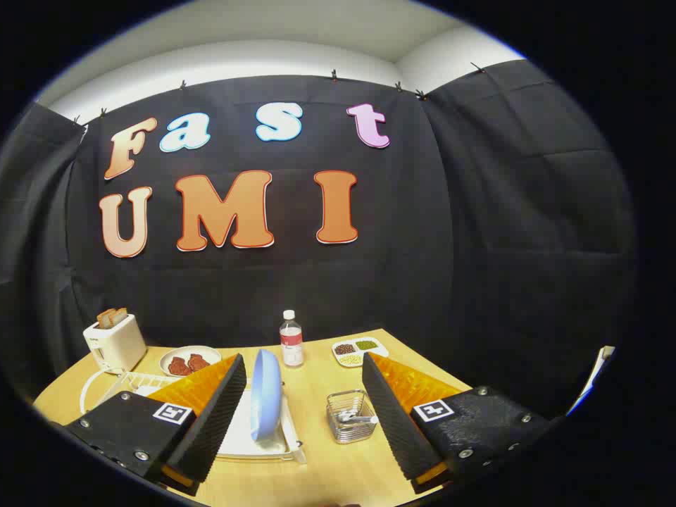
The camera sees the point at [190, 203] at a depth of 0.65 metres.
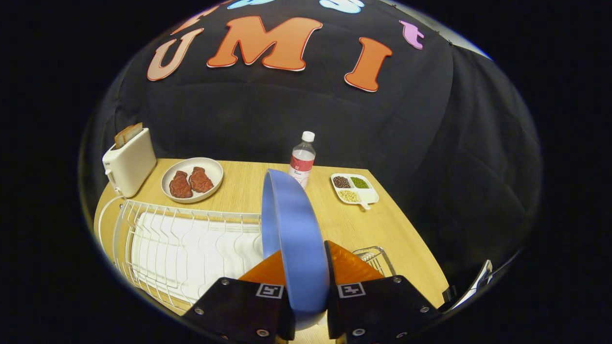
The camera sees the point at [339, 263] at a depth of 0.09 metres.
